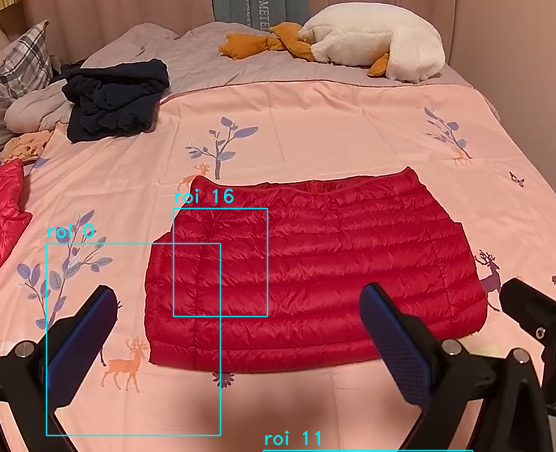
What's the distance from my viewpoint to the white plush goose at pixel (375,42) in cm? 72.1
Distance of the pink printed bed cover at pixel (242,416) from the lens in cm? 28.0
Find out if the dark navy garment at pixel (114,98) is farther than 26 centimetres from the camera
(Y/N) Y
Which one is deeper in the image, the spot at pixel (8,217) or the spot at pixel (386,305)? spot at pixel (8,217)
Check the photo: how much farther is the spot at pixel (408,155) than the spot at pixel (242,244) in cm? 25.1
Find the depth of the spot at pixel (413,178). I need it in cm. 45.2
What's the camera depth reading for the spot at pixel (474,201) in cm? 50.7
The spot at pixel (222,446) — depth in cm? 25.3
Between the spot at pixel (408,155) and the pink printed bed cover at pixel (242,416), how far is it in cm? 59.0
